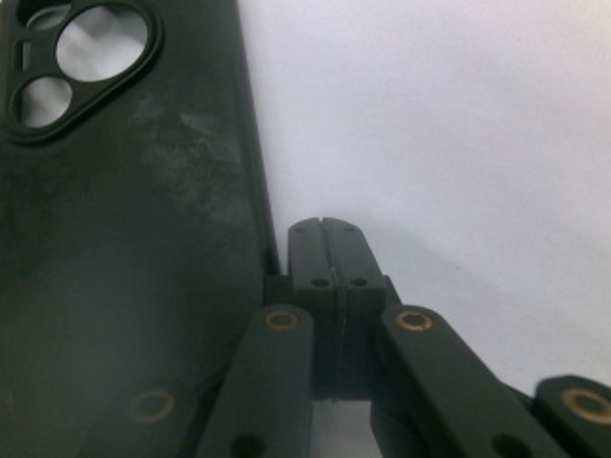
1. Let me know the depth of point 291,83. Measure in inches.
5.2
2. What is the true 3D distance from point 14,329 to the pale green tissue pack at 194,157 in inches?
not in the image
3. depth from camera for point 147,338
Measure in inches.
3.3
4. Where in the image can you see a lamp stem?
can't see any lamp stem
